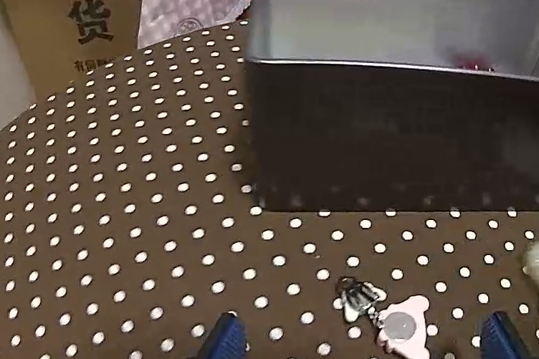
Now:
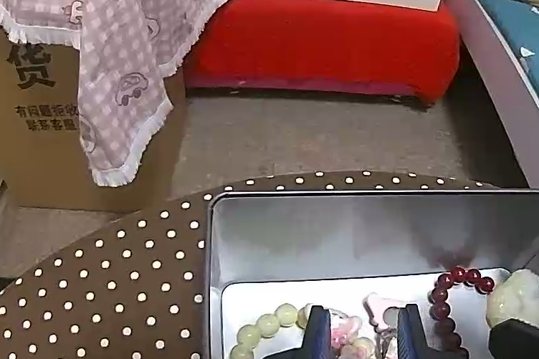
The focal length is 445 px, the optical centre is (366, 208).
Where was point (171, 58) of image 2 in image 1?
[225, 16]
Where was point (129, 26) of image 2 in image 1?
out of view
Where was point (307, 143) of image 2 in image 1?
hidden
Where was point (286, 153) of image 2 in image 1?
hidden
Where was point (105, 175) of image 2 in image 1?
hidden
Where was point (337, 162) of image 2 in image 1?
hidden
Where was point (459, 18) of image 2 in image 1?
out of view
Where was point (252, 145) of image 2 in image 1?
hidden
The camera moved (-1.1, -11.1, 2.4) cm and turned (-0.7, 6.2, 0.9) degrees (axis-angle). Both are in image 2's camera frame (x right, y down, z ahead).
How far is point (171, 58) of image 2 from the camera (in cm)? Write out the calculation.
In image 1: (225, 16)
Lens distortion: too large to triangulate
Depth by eye ≈ 74.2 cm
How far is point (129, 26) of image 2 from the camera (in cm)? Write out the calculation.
In image 1: out of view, so can't triangulate
Depth by eye ≈ 53.2 cm
